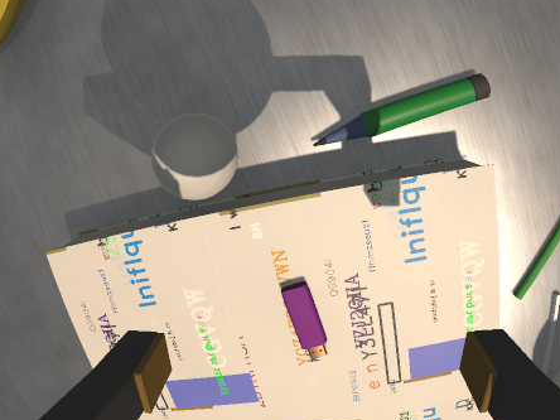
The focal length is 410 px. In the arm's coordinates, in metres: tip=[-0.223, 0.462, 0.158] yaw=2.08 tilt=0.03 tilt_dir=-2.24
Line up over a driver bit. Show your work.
Driver bit: at (551, 332)
Going straight down, the gripper lands at: (317, 254)
Offset right in the image ≈ 0.145 m
Offset up in the image ≈ -0.062 m
Image right, in the arm's axes = (cos(yaw), sin(yaw)) = (cos(2.08), sin(2.08)) = (-0.487, 0.873)
Image up, in the arm's axes = (-sin(yaw), cos(yaw)) = (-0.873, -0.487)
Move = offset right × image right + offset up × image up = 0.145 × (-0.487, 0.873) + (-0.062) × (-0.873, -0.487) = (-0.016, 0.157) m
Goal = tip + move = (-0.223, 0.462) + (-0.016, 0.157) = (-0.239, 0.619) m
Length of the move = √((-0.016)² + 0.157²) = 0.158 m
Lined up already (within 0.02 m)? 0.158 ≥ 0.02, so no
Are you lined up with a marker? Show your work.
Marker: at (411, 109)
Going straight down, the gripper lands at: (317, 254)
Offset right in the image ≈ 0.043 m
Offset up in the image ≈ 0.062 m
Image right, in the arm's axes = (cos(yaw), sin(yaw)) = (cos(2.08), sin(2.08)) = (-0.487, 0.873)
Image up, in the arm's axes = (-sin(yaw), cos(yaw)) = (-0.873, -0.487)
Move = offset right × image right + offset up × image up = 0.043 × (-0.487, 0.873) + 0.062 × (-0.873, -0.487) = (-0.075, 0.007) m
Goal = tip + move = (-0.223, 0.462) + (-0.075, 0.007) = (-0.298, 0.469) m
Length of the move = √((-0.075)² + 0.007²) = 0.075 m
Lined up (within 0.02 m)? 0.075 ≥ 0.02, so no
